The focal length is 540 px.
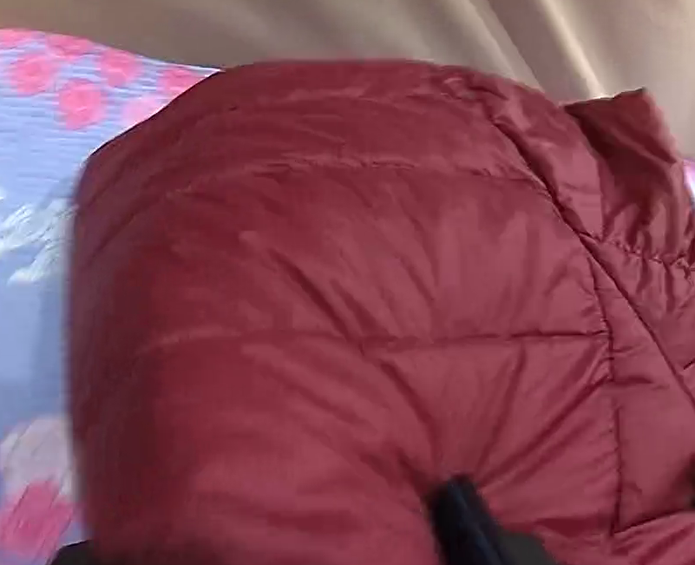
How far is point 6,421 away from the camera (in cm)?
16.6

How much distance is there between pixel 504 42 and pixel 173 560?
437 millimetres

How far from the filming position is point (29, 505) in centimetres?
14.5

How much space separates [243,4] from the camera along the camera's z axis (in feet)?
1.096

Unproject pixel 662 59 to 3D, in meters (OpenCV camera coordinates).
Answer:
(0.320, -0.234, 0.439)

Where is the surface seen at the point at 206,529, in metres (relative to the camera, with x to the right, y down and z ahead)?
(-0.024, 0.042, 0.082)

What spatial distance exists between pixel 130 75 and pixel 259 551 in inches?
13.44

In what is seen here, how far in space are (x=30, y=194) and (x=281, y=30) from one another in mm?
209

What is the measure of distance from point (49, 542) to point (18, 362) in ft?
0.273

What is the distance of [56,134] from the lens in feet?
0.930

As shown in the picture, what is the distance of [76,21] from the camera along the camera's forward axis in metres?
0.306

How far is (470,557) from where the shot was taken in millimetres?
89

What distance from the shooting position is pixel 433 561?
9.4cm

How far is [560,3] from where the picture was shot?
0.376 meters

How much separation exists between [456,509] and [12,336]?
0.196 meters

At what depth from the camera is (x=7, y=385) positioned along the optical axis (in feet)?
0.585

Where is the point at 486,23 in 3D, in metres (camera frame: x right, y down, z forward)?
(0.114, -0.209, 0.384)

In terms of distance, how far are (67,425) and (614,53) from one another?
0.515m
